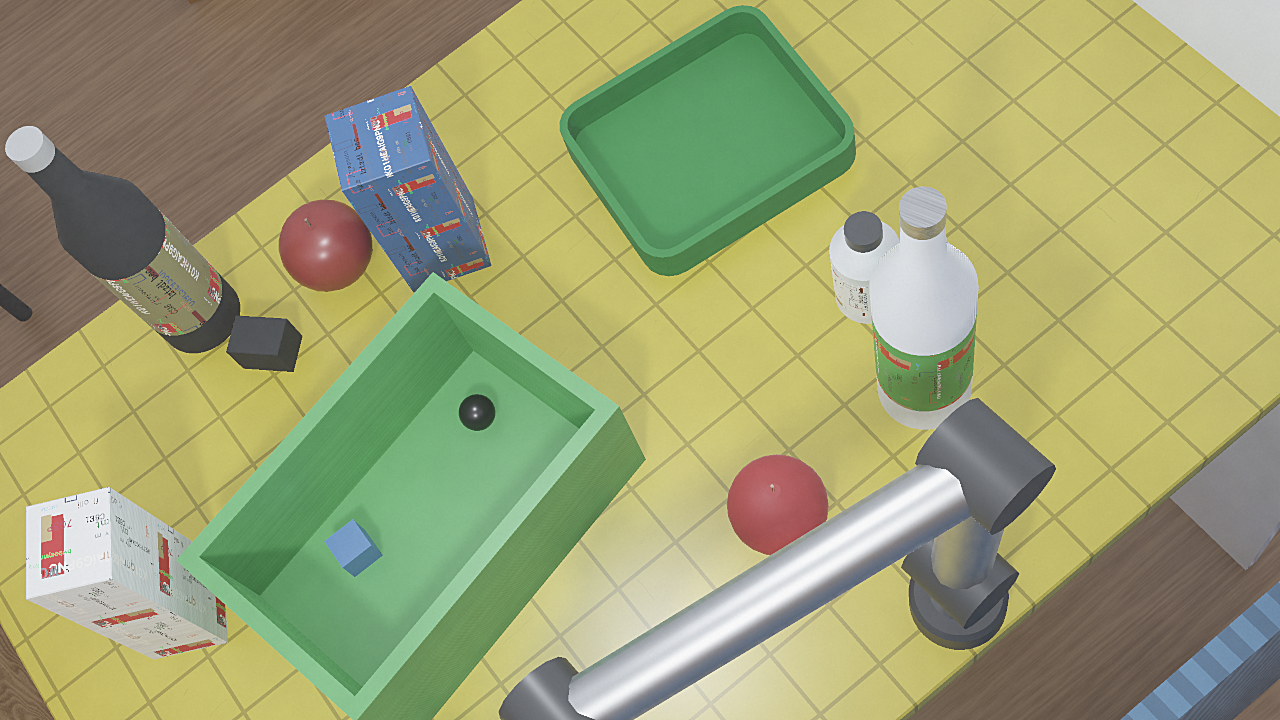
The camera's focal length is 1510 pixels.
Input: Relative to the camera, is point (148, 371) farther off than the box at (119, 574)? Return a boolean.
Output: True
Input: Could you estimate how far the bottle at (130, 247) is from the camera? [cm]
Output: About 121 cm
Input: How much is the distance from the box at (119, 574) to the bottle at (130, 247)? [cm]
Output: About 27 cm
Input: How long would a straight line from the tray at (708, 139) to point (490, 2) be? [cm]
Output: About 137 cm
